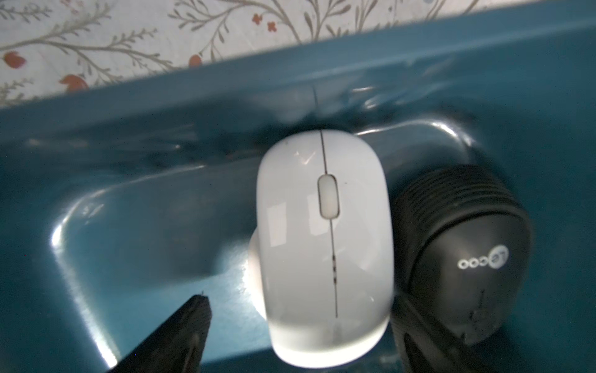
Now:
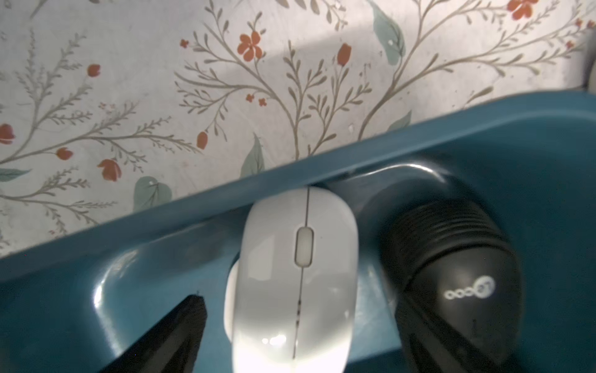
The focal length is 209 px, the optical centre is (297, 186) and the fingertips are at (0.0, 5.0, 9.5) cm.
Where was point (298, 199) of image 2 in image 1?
[312, 144]
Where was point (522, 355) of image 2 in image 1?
[511, 327]
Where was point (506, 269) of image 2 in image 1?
[522, 240]
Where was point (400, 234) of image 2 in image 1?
[413, 199]
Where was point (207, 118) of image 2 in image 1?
[203, 38]
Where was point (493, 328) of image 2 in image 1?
[497, 299]
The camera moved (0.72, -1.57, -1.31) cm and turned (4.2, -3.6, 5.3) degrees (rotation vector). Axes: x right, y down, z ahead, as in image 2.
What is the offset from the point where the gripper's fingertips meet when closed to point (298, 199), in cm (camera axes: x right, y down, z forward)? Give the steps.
Same point in image 1: (312, 144)
Lens distortion: small, but non-square pixels can throw off triangulation
Depth by eye ≈ 9.5 cm
Right of the camera = (x - centre x) * depth / focal length = (298 - 297) * 9.5 / 209 = 0.0 cm
Down from the camera = (y - centre y) * depth / focal length = (199 - 186) * 9.5 / 209 = 0.6 cm
Offset = (right, down, depth) - fingertips = (0.0, 0.6, 9.5) - (0.0, 5.0, 9.5) = (0.0, -4.4, 0.0) cm
Between the fingers? no
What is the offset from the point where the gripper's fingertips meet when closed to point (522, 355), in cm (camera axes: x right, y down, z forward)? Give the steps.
Same point in image 1: (511, 327)
Lens distortion: small
Without the rotation = (511, 327) rotated by (-4.2, 3.6, -5.3) degrees = (568, 338)
Parallax in x = 568 - 522 = 46 px
Pixels from centre = 568 - 297 = 271 px
Depth = (focal length * move right - pixels from centre * move ahead) / parallax = (209 * 0.72 - 271 * (-1.31)) / 46 = (150.48 - (-355.01)) / 46 = 505.49 / 46 = 11.0 cm
Right of the camera ≈ 11.9 cm
Down from the camera ≈ 8.3 cm
Offset = (right, down, depth) - fingertips = (11.9, 8.3, 11.0) - (0.0, 5.0, 9.5) = (11.9, 3.3, 1.5) cm
Between the fingers? no
